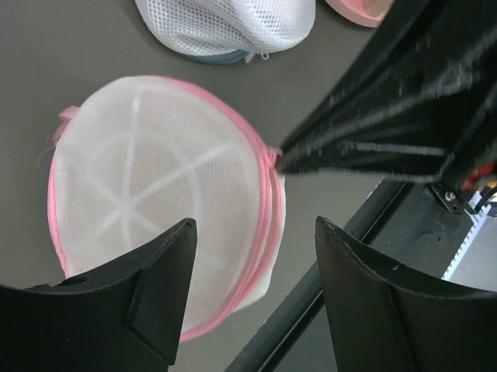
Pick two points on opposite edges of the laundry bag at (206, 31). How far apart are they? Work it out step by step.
True span ≈ 16.4 cm
Edge pixels: (151, 31), (309, 31)
Apparent span = 309 - 151 = 158 px
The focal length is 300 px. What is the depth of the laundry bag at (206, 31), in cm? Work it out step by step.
Depth = focal length · true span / apparent span = 300 · 16.4 / 158 = 31.1 cm
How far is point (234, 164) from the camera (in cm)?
15.7
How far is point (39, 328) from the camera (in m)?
0.048
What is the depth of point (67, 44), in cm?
27.3
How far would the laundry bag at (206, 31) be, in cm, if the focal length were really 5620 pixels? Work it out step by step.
Depth = focal length · true span / apparent span = 5620 · 16.4 / 158 = 583.3 cm
